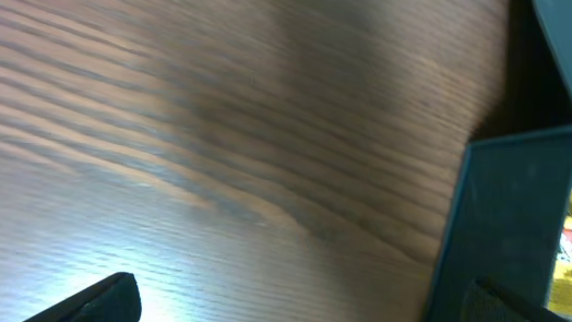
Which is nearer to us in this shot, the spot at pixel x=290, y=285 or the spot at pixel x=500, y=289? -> the spot at pixel x=500, y=289
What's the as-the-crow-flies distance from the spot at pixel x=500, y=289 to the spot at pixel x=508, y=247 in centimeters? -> around 14.3 centimetres
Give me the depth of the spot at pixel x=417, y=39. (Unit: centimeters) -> around 24.9 centimetres
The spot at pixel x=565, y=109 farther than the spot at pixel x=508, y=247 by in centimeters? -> around 8.1 centimetres
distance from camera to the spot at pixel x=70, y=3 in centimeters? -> around 19.8 centimetres
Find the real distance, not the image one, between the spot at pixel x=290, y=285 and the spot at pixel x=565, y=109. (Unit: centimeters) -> around 26.1 centimetres
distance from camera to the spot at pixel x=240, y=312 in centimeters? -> around 20.9 centimetres
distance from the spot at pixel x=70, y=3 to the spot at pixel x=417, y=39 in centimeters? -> around 21.7 centimetres
